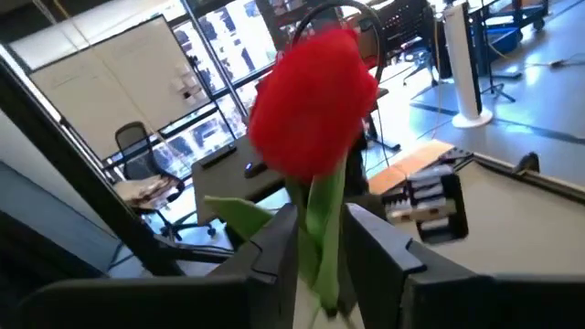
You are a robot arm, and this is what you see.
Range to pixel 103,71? about 2.76 m
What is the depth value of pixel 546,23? about 3.57 m
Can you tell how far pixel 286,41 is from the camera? about 1.28 m
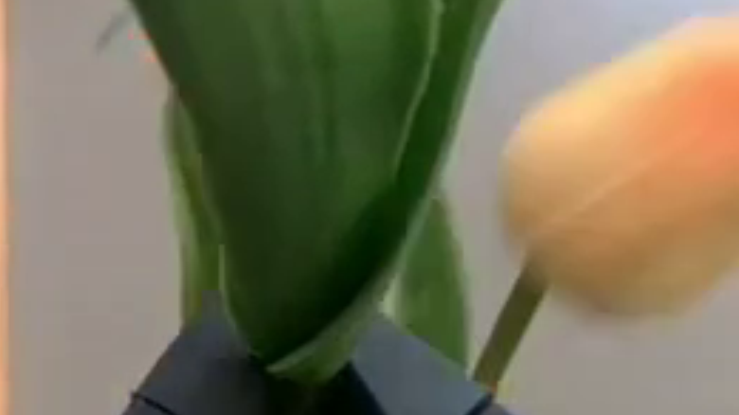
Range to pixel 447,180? about 0.51 m
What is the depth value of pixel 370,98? about 0.08 m
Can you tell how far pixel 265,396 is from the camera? about 0.08 m
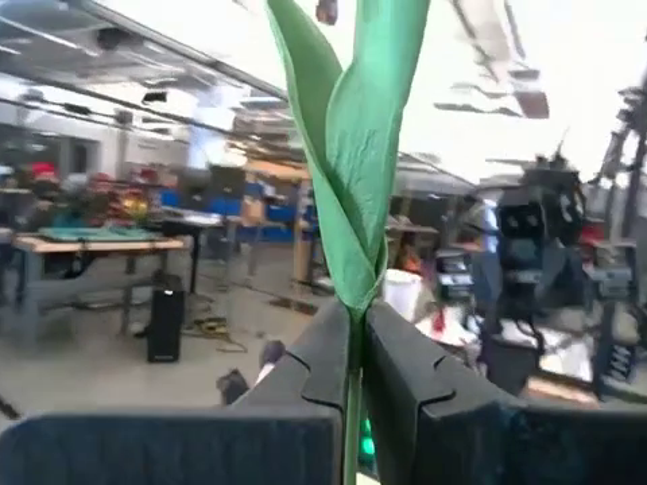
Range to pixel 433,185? about 5.09 m
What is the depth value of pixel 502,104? about 4.90 m
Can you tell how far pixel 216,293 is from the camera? about 5.65 m
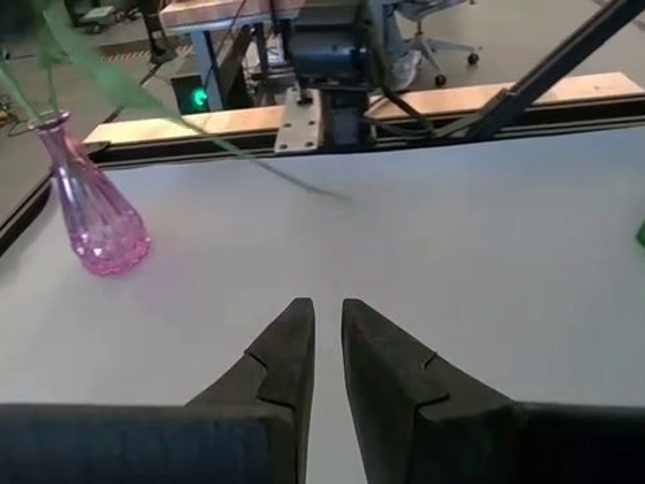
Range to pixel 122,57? about 3.94 m
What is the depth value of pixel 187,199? about 0.47 m
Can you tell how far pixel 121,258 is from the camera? about 0.39 m
